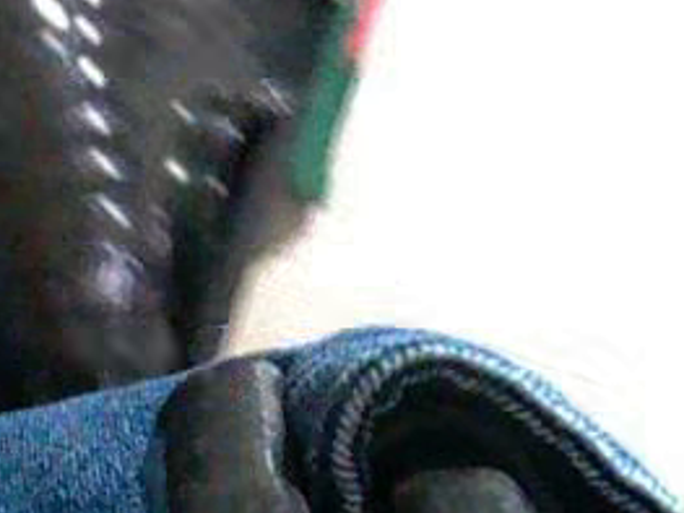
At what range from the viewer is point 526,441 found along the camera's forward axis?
0.265 ft

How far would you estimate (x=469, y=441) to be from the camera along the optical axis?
8.0cm

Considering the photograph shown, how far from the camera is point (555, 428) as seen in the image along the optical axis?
80 mm

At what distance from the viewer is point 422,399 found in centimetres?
8.0

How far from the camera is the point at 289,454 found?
76 millimetres

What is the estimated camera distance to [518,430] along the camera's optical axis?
0.081 m

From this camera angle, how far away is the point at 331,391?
78mm

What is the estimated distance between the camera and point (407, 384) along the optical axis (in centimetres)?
7.9

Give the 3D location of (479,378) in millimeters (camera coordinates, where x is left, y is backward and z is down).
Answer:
(-10, -80, 9)

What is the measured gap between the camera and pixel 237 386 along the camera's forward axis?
83 millimetres
